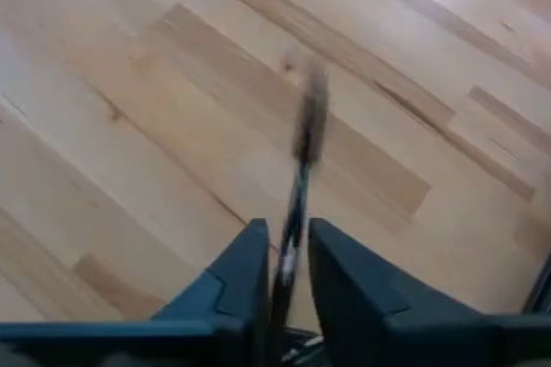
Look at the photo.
Going 400 mm along the direction the fingers point: short of the thin brush at (314, 109) still? -> nope
How much lateral travel brings the tool tip in line with the thin brush at (314, 109)? In mm, please. Positive means right. -> +27
